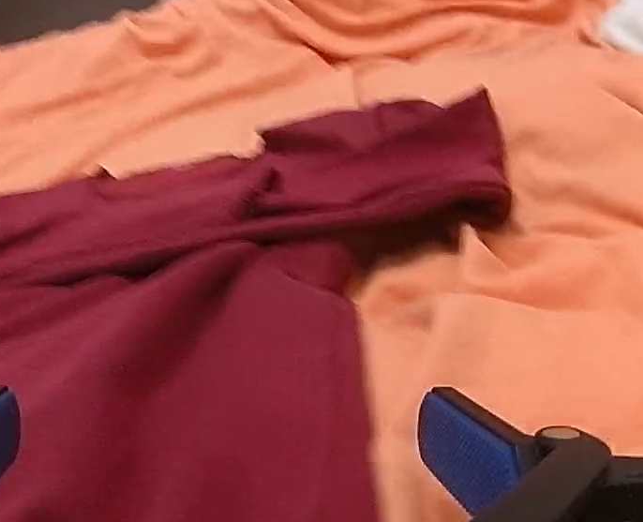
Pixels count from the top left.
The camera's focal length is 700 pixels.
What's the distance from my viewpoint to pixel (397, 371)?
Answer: 221 mm
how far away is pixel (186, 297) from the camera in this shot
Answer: 278 mm
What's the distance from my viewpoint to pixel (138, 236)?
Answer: 400 mm
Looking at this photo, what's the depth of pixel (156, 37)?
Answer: 963 mm
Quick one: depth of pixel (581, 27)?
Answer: 655 mm
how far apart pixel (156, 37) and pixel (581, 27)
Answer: 606 mm
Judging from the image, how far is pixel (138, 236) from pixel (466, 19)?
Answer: 560 mm
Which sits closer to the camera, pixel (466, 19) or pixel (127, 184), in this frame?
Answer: pixel (127, 184)
